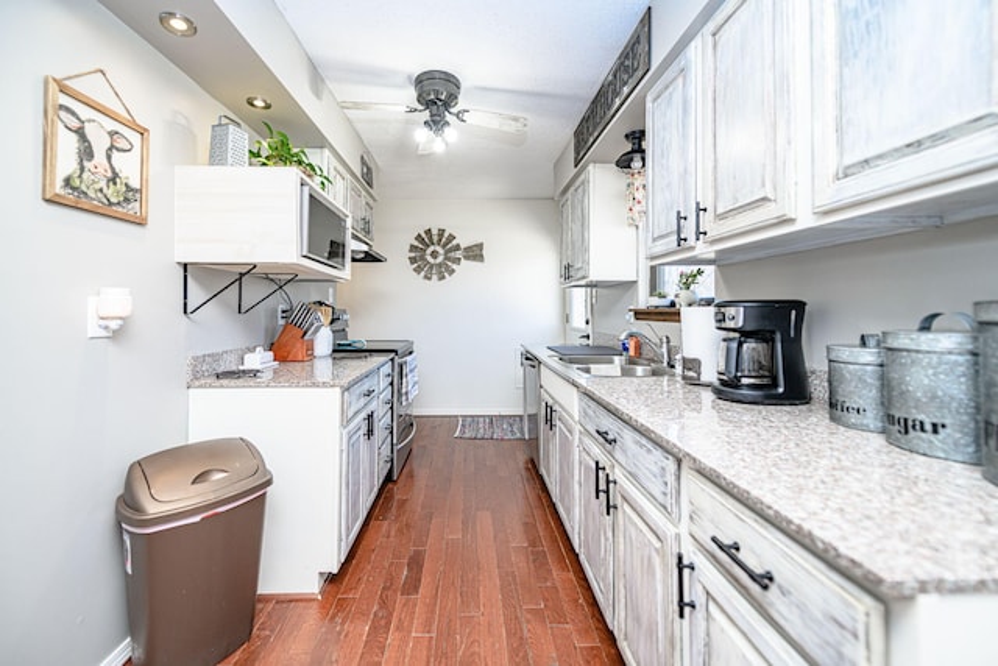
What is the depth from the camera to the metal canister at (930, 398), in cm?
81.8
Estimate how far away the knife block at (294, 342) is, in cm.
251.4
